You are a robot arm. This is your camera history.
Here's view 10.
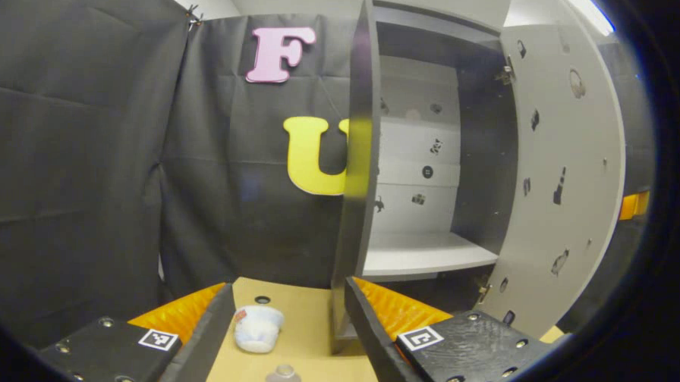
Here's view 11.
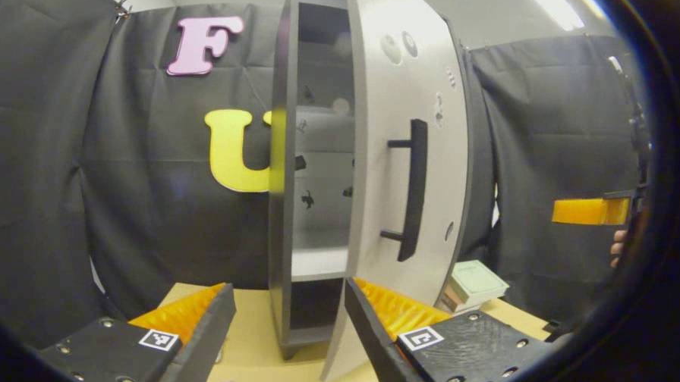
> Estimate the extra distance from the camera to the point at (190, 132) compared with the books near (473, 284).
242 millimeters.
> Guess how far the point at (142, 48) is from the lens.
562 millimeters.
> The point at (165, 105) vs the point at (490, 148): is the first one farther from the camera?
No.
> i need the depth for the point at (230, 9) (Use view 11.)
706 millimeters.
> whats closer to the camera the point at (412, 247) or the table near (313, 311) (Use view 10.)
The point at (412, 247).
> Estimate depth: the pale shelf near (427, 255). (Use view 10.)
564 millimeters.
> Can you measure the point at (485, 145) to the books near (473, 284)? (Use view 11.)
1011 millimeters.
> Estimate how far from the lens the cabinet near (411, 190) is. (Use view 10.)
749 millimeters.
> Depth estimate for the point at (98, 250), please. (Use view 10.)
481 millimeters.
